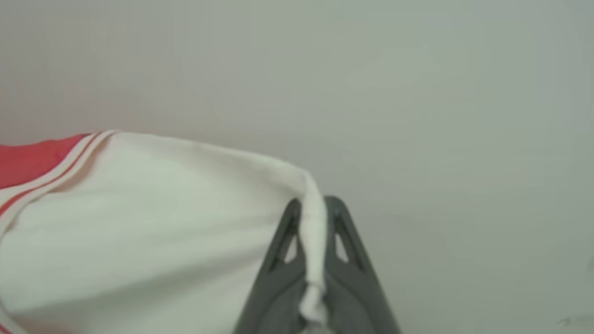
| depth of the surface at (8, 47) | 27.9 cm. |
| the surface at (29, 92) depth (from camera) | 29.6 cm. |
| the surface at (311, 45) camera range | 26.3 cm. |
